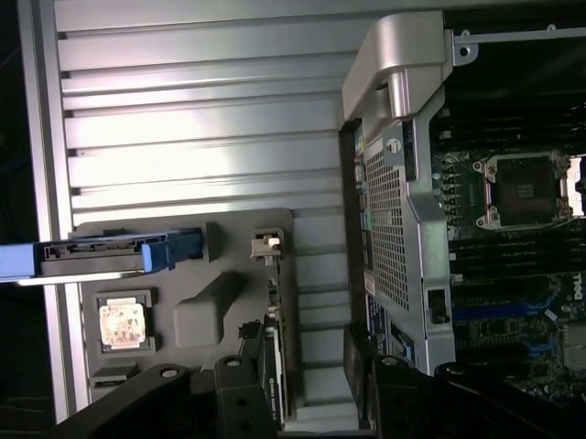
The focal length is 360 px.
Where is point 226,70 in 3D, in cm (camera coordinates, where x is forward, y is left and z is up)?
(36.8, 6.7, 15.8)

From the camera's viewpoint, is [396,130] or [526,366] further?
[526,366]

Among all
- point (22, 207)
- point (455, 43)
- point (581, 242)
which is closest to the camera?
point (455, 43)

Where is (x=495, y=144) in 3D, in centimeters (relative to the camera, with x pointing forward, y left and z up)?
(35.2, -20.1, 7.9)

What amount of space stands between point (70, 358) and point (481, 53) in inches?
17.79

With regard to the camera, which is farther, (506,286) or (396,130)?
(506,286)

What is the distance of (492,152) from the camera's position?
35.3 centimetres

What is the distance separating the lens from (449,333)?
20.6 centimetres

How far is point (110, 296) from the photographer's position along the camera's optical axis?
35.2cm

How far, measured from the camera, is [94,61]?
368 mm

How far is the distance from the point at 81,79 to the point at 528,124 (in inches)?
17.93

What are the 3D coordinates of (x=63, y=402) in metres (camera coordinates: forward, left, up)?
(0.372, 0.239, -0.187)

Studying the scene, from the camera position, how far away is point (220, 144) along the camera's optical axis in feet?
1.22

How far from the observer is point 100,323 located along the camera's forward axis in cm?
35.0

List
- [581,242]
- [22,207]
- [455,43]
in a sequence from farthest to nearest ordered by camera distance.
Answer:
[22,207] → [581,242] → [455,43]

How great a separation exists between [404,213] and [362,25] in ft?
0.80

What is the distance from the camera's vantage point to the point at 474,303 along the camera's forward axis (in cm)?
35.6

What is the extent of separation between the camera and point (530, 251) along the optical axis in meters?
0.35

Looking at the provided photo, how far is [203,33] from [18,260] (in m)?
0.28

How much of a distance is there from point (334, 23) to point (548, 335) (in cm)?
38.4

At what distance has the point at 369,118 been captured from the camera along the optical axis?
1.024 feet

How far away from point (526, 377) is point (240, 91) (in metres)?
0.41

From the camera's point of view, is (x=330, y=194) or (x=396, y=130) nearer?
(x=396, y=130)
